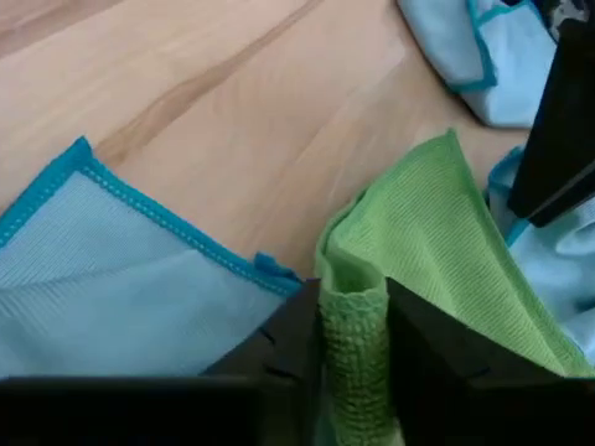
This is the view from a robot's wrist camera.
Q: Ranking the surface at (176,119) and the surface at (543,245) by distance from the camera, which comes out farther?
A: The surface at (543,245) is further away.
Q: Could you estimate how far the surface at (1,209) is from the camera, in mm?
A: I'd say 114 mm.
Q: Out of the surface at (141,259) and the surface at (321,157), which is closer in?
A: Pretty sure it's the surface at (141,259).
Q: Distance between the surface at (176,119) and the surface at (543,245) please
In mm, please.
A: Straight line: 225 mm.
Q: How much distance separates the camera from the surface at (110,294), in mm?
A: About 118 mm.
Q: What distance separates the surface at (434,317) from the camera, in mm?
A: Maybe 78 mm.
